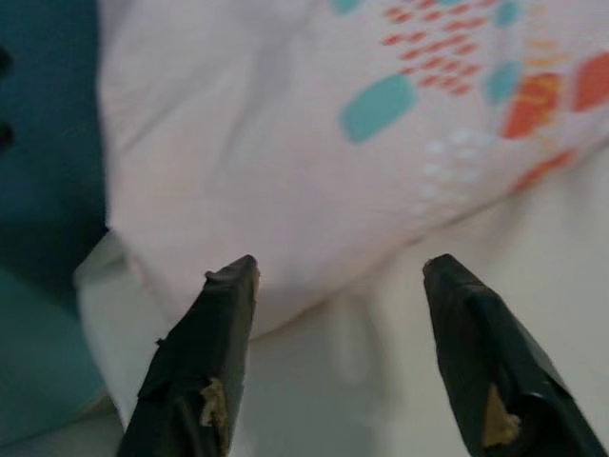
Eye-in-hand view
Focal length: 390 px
Input: Find the depth of the spot at [199, 333].
Output: approx. 7.4 cm
Input: In the actual world, the spot at [372, 318] is how far from the spot at [406, 196]?
Output: approx. 7.0 cm
Input: How much farther away does the spot at [372, 318] sit than the spot at [399, 44]?
Output: approx. 4.5 cm
Input: the depth at the spot at [451, 341]?
Output: approx. 8.6 cm
Input: Please report the distance between the lens and the spot at [207, 411].
Output: approx. 6.7 cm
Input: Now find how far the spot at [399, 44] is from the spot at [207, 411].
Output: approx. 15.8 cm
Input: Range to the spot at [456, 94]?
Output: approx. 16.7 cm
Input: Camera distance of the spot at [406, 196]?
Output: approx. 18.3 cm
